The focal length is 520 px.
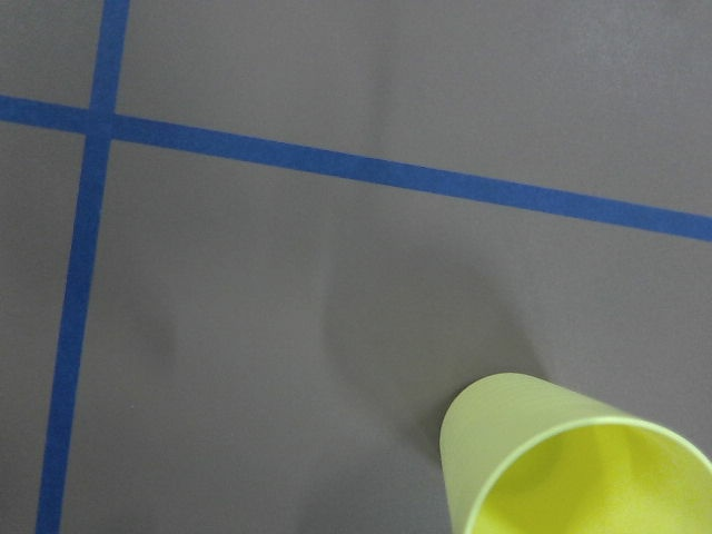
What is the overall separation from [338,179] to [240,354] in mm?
81

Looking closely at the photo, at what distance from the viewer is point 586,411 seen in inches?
5.83

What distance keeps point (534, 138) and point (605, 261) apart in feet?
0.191

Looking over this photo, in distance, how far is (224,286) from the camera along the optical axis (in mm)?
207

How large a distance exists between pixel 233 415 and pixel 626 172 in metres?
0.188

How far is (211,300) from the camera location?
20.7 cm

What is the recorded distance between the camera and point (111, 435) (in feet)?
0.687

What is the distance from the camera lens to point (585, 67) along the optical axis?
8.11 inches

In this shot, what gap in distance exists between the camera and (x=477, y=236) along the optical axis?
0.209 m

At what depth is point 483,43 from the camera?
0.204 m

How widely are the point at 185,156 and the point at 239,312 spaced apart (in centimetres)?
6.5

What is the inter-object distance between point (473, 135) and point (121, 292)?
15.3 centimetres

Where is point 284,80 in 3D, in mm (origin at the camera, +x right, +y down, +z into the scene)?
(-28, -74, 202)

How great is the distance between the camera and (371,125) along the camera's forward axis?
205mm

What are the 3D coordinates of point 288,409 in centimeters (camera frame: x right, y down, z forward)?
(-2.8, 5.7, 21.1)

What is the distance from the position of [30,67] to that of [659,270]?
26.3 centimetres

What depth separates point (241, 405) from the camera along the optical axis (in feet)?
0.691

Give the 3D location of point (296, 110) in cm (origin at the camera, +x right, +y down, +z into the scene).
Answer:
(-2.4, -6.3, 20.3)
